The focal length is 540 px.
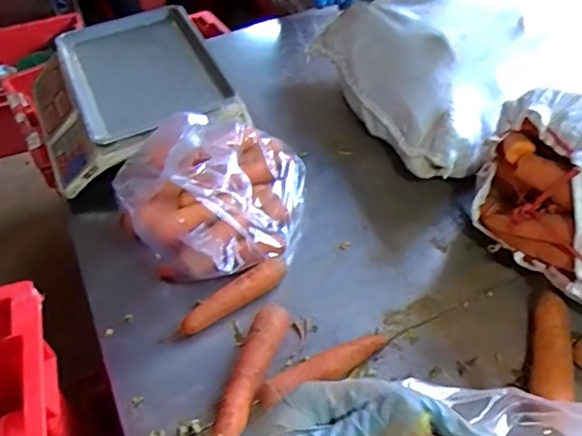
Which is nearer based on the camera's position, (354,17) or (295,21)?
(354,17)

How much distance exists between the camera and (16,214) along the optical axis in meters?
1.920

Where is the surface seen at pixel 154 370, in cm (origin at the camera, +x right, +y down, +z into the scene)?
(-17.6, 19.6, 69.0)

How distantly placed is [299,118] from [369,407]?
2.640ft

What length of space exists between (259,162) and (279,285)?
18.7cm

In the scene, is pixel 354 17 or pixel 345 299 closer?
pixel 345 299

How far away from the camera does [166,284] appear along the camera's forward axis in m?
0.786

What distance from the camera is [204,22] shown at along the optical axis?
1.585m

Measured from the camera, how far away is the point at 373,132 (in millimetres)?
929

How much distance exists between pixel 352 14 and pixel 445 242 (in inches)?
16.97

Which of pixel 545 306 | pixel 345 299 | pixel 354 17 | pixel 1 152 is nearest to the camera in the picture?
pixel 545 306

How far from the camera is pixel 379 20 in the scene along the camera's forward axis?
88.4 cm

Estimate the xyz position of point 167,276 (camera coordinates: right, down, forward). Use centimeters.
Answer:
(-17.9, 8.4, 77.6)

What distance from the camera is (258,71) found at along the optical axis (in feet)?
3.678

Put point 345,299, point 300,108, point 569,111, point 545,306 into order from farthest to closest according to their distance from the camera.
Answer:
1. point 300,108
2. point 345,299
3. point 545,306
4. point 569,111

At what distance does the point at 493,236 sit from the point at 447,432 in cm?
48.8

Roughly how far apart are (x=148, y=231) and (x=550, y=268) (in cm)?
53.8

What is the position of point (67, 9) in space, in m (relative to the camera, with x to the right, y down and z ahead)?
(-0.910, -0.848, 2.184)

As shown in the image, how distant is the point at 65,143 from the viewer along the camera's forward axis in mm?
902

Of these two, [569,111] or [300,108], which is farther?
[300,108]

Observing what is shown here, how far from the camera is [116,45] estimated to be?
991 mm

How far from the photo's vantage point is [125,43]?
997mm

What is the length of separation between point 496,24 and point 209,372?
64.1 cm
